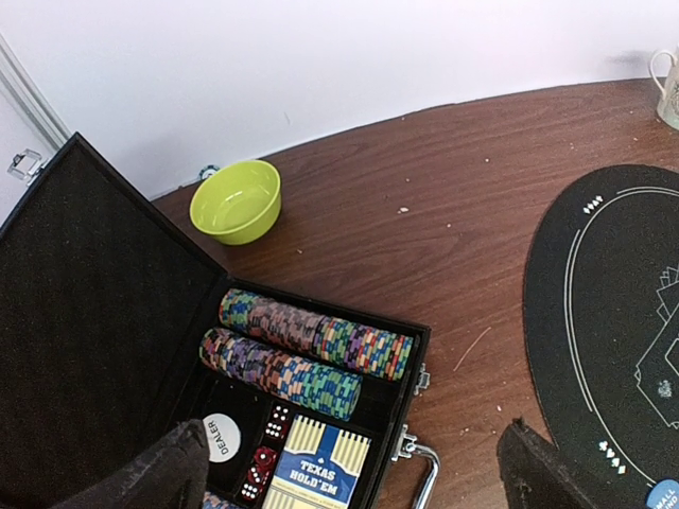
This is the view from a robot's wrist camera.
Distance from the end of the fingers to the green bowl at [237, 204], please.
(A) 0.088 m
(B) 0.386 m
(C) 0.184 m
B
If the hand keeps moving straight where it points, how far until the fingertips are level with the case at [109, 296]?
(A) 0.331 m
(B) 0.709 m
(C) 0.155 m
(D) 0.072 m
C
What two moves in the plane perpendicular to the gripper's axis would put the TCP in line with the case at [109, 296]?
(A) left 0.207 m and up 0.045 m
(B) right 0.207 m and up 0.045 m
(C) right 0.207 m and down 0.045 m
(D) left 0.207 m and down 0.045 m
D
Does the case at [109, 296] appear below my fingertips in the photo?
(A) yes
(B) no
B
